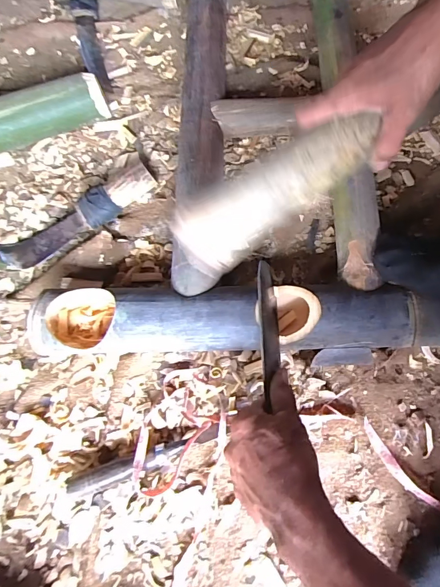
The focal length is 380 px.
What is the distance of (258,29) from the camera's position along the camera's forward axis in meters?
0.62

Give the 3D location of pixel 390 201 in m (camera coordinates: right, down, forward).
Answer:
(0.252, -0.138, 0.524)

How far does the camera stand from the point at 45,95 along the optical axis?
1.794ft

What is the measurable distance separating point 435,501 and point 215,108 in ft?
1.84

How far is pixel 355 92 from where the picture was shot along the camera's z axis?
1.046 ft

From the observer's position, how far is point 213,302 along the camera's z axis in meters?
0.45

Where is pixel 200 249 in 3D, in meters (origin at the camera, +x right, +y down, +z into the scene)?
(-0.016, -0.045, 0.371)

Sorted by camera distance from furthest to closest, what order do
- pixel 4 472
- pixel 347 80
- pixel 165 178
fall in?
pixel 165 178 > pixel 4 472 > pixel 347 80

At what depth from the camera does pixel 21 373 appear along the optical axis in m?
0.53

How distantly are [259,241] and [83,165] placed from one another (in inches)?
14.02

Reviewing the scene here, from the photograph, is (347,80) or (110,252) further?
(110,252)

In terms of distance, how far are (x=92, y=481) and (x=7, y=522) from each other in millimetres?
113

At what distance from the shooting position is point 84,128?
1.994 ft

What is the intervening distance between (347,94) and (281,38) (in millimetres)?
395

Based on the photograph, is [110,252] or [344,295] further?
[110,252]

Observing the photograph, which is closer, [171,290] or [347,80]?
[347,80]

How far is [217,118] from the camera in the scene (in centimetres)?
52.5

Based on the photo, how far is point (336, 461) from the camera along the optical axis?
1.496 feet

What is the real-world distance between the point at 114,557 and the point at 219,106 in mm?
561

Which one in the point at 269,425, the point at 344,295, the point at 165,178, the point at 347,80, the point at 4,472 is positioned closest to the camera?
the point at 347,80

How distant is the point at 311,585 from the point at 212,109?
530 millimetres

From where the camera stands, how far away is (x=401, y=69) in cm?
29.3

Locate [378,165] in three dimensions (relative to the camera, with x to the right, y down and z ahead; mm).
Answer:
(159, -129, 354)
